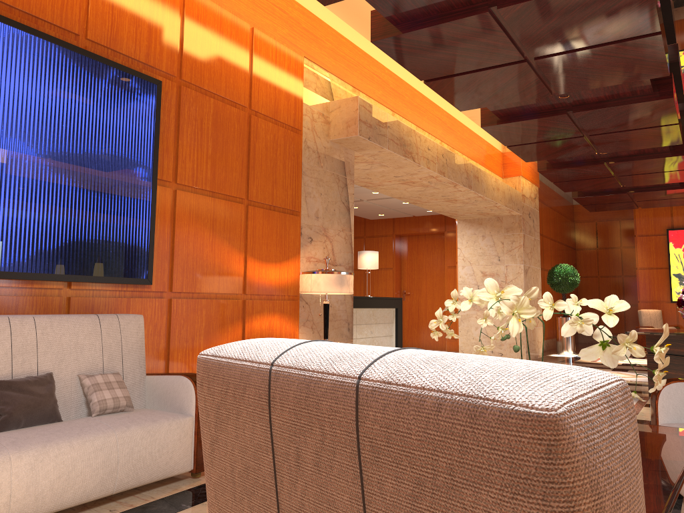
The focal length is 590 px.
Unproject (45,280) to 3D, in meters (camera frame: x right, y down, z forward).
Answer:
(-1.71, 0.27, 3.41)

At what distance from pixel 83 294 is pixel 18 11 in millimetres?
1709

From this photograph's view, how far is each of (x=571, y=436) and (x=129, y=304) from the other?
392 centimetres

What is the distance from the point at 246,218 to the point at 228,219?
0.78 ft

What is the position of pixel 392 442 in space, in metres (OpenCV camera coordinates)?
(0.04, 0.17, 0.49)

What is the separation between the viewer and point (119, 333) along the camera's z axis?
354cm

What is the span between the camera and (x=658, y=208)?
14247 mm

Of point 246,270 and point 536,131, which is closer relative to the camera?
point 246,270

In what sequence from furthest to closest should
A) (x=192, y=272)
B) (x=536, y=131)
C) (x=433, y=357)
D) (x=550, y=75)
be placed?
(x=536, y=131) > (x=550, y=75) > (x=192, y=272) > (x=433, y=357)

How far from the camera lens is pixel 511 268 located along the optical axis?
11.3m

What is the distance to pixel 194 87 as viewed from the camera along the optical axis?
181 inches

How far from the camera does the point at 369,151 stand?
6699 millimetres

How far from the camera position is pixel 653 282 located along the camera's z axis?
14134 millimetres

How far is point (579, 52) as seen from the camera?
5.32 metres

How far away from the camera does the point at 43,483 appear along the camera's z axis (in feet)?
8.60

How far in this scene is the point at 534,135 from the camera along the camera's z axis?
7.93m

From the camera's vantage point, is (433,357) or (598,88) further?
(598,88)

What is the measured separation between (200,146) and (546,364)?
14.4 feet

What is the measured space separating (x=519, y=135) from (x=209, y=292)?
200 inches

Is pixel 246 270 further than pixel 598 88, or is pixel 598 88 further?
pixel 598 88

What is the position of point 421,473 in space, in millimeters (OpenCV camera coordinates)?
(63, 190, 467)

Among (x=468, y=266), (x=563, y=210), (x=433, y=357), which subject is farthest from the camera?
(x=563, y=210)

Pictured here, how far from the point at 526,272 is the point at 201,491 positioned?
914cm
